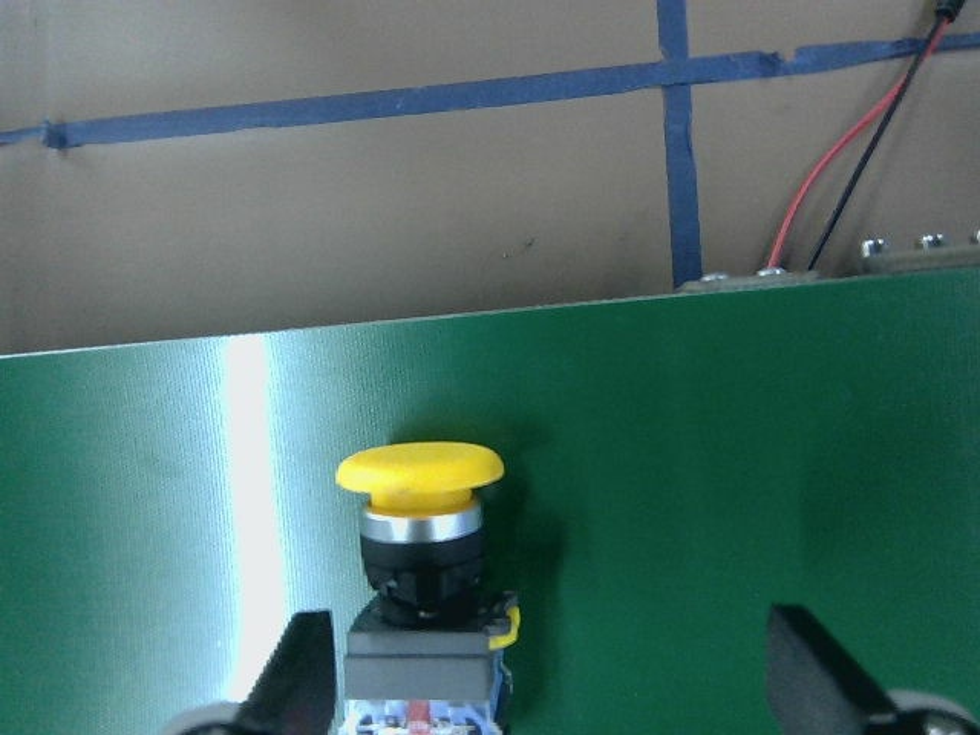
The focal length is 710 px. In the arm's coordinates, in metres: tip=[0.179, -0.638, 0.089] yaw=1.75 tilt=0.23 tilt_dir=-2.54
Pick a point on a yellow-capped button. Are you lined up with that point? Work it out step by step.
Yellow-capped button: pixel (423, 478)
Where the gripper would land: (548, 597)
Offset right in the picture ≈ -0.029 m
Offset up in the picture ≈ 0.033 m
Picture right, in the arm's axes = (cos(yaw), sin(yaw)) = (cos(1.75), sin(1.75)) = (-0.178, 0.984)
Picture up, in the arm's axes = (-sin(yaw), cos(yaw)) = (-0.984, -0.178)
Move = offset right × picture right + offset up × picture up = -0.029 × (-0.178, 0.984) + 0.033 × (-0.984, -0.178) = (-0.027, -0.034) m
Target = tip + move = (0.179, -0.638) + (-0.027, -0.034) = (0.152, -0.672) m
Distance to move = √((-0.027)² + (-0.034)²) = 0.043 m
Lined up (within 0.02 m)? 0.043 ≥ 0.02, so no
